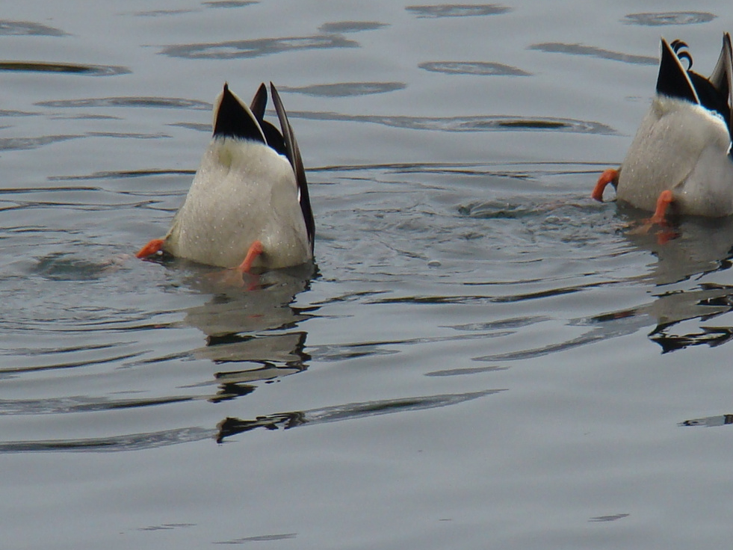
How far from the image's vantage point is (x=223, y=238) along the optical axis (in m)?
15.4

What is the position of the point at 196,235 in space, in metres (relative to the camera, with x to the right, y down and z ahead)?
(-0.76, -0.18, 15.43)

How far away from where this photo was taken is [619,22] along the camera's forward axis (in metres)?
23.0

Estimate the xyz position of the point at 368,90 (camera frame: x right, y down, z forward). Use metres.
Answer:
(0.01, -1.11, 20.86)

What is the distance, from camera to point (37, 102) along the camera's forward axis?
20016mm

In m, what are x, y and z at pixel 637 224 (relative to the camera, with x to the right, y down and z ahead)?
(1.34, -0.25, 17.11)

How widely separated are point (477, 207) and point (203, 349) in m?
4.31

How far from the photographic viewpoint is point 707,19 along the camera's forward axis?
22840 mm

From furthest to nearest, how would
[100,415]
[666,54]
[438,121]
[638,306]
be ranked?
[438,121] > [666,54] > [638,306] > [100,415]

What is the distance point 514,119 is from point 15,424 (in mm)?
9054

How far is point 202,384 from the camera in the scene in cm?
1226

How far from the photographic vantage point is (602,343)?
43.5 feet

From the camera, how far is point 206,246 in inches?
607

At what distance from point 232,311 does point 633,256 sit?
2.45 meters

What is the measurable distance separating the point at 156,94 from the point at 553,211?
3.88 meters

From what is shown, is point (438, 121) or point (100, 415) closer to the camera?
point (100, 415)

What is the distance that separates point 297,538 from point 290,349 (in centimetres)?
314

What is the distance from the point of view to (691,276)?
15.2 meters

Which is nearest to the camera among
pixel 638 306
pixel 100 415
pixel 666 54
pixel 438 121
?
pixel 100 415

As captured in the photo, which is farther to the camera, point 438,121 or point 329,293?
point 438,121

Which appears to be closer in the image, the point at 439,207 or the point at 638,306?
the point at 638,306

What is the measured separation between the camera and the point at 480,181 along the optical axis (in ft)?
59.7

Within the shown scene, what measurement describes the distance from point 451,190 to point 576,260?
233cm
